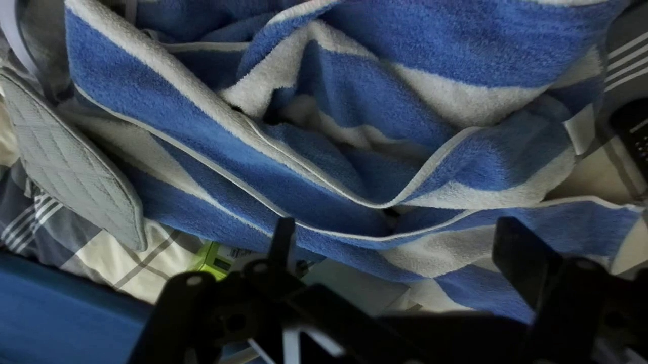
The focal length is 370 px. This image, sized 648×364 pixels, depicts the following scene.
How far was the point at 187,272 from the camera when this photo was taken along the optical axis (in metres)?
0.11

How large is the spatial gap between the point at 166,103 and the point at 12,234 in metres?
0.40

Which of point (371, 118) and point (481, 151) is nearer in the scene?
point (481, 151)

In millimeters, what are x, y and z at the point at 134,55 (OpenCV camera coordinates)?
(-176, -118, 341)

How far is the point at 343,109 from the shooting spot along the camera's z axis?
34.9cm

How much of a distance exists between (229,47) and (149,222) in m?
0.25

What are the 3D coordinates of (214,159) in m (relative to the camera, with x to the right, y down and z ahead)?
(-0.118, -0.026, 0.393)

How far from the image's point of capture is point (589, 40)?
26.2 cm

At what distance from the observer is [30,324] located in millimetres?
618

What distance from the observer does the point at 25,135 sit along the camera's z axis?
0.42m

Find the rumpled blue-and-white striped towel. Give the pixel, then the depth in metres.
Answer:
(365, 101), 0.341 metres

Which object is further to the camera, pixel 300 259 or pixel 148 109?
pixel 300 259

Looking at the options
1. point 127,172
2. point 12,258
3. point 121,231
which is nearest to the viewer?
point 127,172

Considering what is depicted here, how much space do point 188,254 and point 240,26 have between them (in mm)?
303

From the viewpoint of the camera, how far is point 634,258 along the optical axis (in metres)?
0.45

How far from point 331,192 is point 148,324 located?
0.28 metres

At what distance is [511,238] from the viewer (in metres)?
0.14

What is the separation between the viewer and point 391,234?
0.37m
